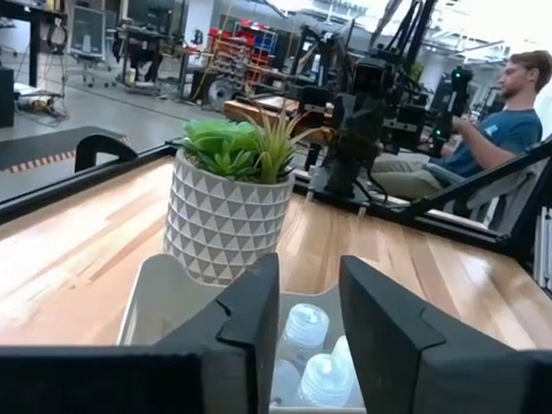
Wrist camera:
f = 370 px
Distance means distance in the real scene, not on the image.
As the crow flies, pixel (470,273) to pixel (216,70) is 4282 millimeters.
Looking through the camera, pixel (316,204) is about 716 millimeters away.
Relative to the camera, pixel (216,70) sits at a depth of 4384 millimeters.
